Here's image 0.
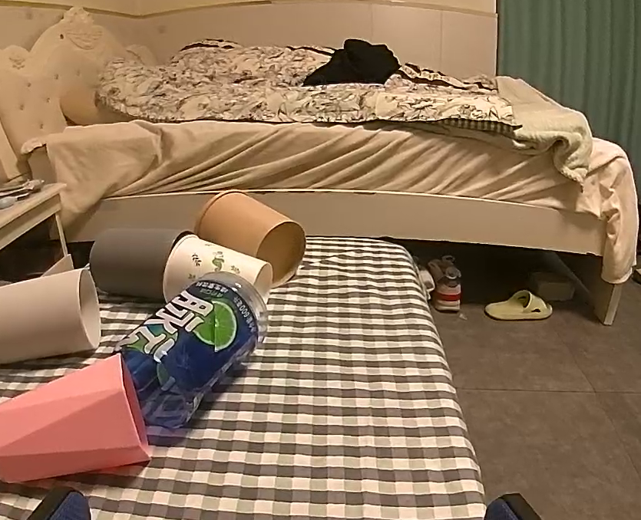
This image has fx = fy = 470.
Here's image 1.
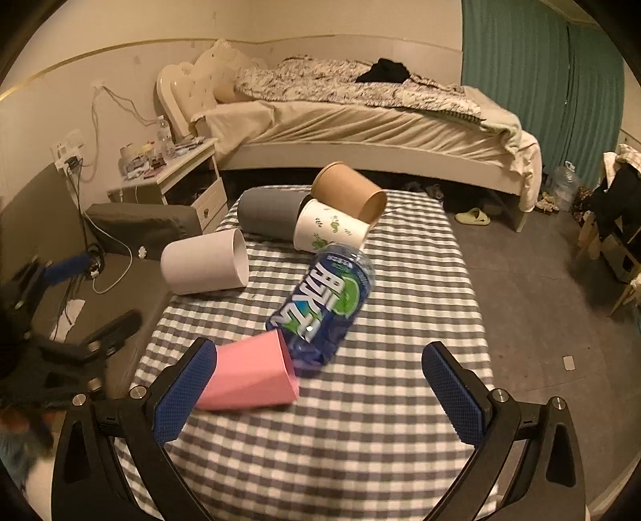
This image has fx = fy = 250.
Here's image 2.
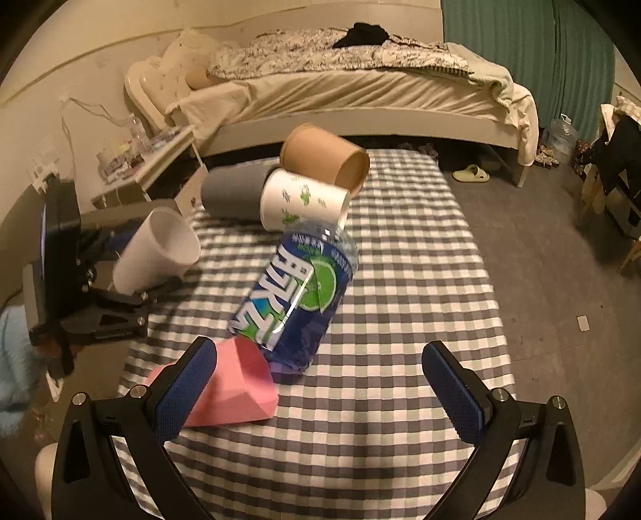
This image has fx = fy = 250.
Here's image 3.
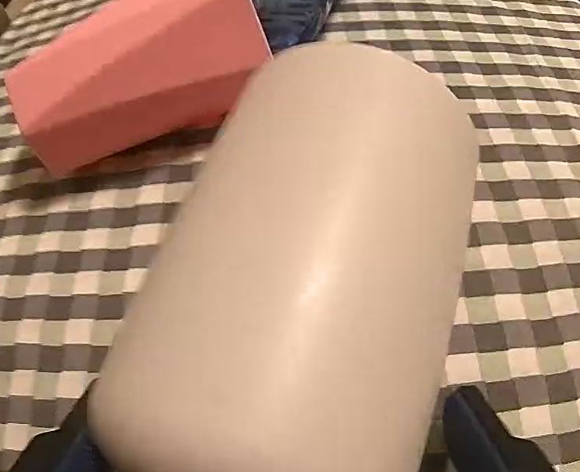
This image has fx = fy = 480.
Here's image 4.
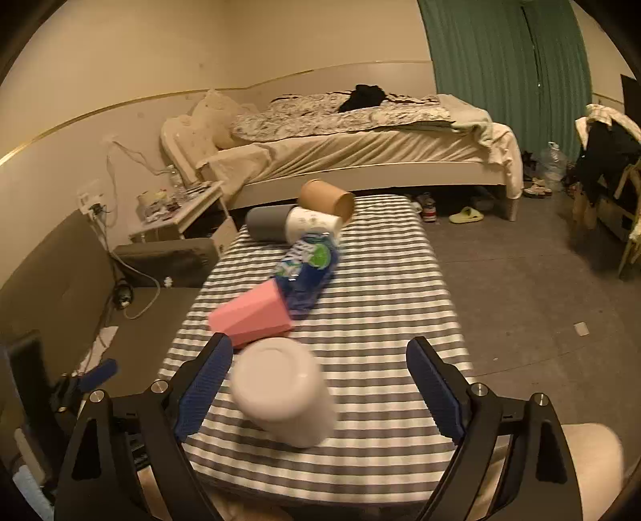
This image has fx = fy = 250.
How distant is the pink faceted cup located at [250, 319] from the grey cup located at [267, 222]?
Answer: Approx. 0.23 metres.
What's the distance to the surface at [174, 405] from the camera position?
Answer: Approx. 0.06 metres.
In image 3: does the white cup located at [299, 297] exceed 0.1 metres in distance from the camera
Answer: No.
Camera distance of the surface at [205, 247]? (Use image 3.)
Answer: Approx. 0.08 metres.
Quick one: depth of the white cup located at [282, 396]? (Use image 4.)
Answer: Approx. 0.14 metres.
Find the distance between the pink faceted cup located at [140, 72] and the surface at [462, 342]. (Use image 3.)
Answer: Approx. 0.14 metres.
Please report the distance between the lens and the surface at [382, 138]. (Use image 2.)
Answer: Approx. 1.15 metres.
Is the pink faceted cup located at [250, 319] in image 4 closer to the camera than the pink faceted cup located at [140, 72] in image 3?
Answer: No.
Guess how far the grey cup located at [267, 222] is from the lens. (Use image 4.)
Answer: Approx. 0.44 metres.
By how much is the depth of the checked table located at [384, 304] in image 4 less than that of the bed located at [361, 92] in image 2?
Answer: 0.55 metres.
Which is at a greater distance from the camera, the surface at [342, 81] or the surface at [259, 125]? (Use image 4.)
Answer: The surface at [342, 81].
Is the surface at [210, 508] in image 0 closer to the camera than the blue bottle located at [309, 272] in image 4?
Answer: Yes.
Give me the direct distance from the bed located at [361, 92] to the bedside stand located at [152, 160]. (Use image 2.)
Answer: Approx. 0.90 metres.
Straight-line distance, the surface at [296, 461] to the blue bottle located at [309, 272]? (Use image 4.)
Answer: Approx. 0.22 metres.
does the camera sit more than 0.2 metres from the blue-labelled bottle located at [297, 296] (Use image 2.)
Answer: No.
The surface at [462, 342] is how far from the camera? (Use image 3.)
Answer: Approx. 0.13 metres.
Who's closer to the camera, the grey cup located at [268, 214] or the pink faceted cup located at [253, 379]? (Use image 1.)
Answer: The pink faceted cup.
